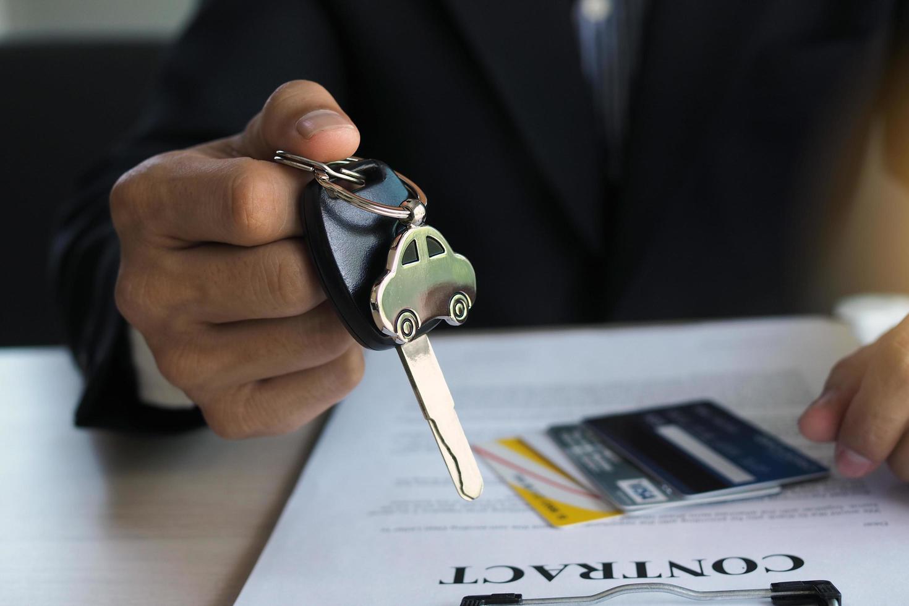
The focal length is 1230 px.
Confirm or deny: the car key located at x=392, y=282 is wider than 7 cm.
Options: Yes | No

No

What's your best estimate of how long the black key fob located at x=355, y=247 is?
Options: 4 cm | 2 cm | 20 cm | 9 cm

4 cm

Could you tell me how long the blue credit card located at x=704, y=449 is in the real world?
Options: 8 cm | 4 cm

8 cm

Give me the longest visible dimension of the car key located at x=392, y=282.
Options: 9 cm | 66 cm | 34 cm | 17 cm

9 cm

Looking at this photo, what's the depth of the blue credit card located at x=704, y=449?
Options: 17 cm | 38 cm | 180 cm | 83 cm

38 cm

